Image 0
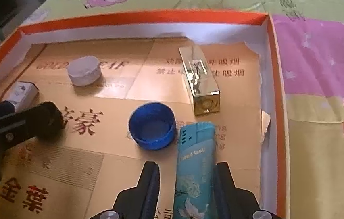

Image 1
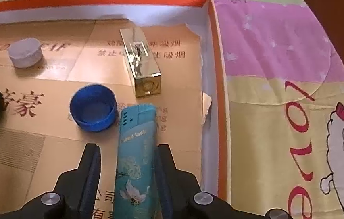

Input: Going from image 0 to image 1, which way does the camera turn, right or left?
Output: right
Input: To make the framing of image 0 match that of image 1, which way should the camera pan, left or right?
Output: right
